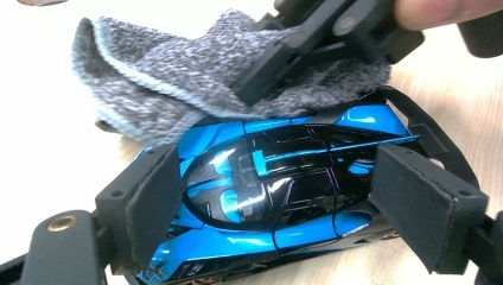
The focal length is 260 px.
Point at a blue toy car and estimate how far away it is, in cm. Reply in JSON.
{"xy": [274, 210], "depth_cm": 9.5}
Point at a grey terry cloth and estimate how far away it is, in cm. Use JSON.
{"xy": [158, 75], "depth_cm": 10.9}
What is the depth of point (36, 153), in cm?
13.3
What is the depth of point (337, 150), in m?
0.109
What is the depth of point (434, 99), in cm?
18.2
